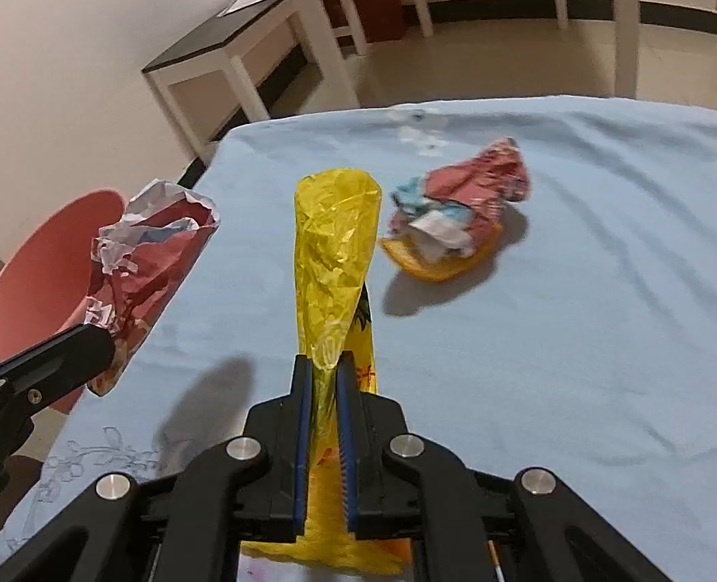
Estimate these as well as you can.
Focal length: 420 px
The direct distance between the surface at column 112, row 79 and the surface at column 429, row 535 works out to 1198 mm.
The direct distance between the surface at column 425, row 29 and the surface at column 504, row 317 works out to 1775 mm.
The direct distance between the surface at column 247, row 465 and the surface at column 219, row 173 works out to 332 mm.
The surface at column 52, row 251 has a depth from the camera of 386 mm.
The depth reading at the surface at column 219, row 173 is 357 mm.
